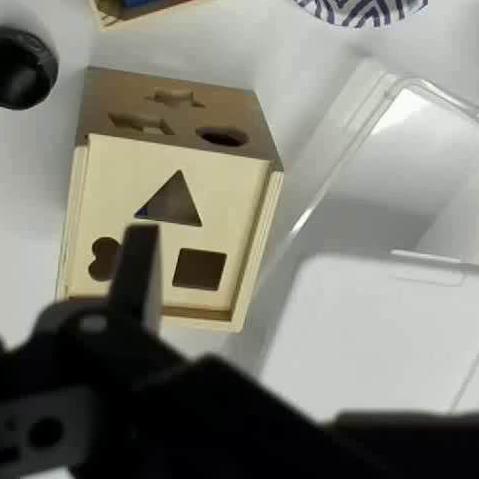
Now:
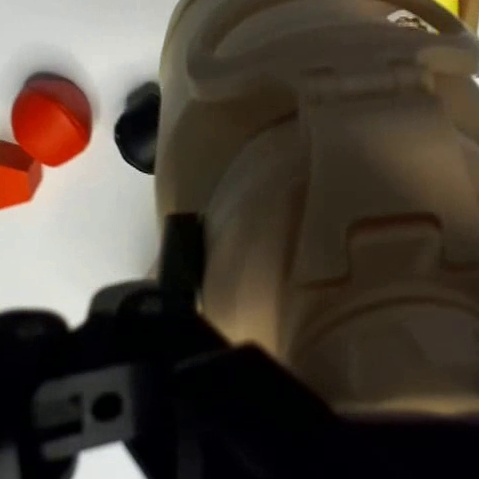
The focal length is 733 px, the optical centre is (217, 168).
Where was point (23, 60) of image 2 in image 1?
out of view
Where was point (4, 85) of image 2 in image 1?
out of view
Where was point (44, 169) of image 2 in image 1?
out of view
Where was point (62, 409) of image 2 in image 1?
on the gripper
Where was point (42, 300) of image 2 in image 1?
out of view
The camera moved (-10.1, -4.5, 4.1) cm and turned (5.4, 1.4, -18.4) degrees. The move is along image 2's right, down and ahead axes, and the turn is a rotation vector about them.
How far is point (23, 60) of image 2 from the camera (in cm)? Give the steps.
In image 1: out of view, so can't triangulate
Depth by eye ~ 53.6 cm
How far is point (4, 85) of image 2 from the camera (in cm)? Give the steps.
In image 1: out of view, so can't triangulate
Depth by eye ~ 54.4 cm
